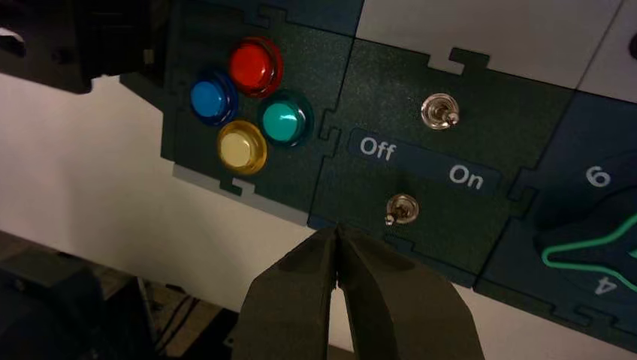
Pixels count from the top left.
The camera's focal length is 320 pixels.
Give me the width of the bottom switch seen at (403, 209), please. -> Roughly 0.7 inches.
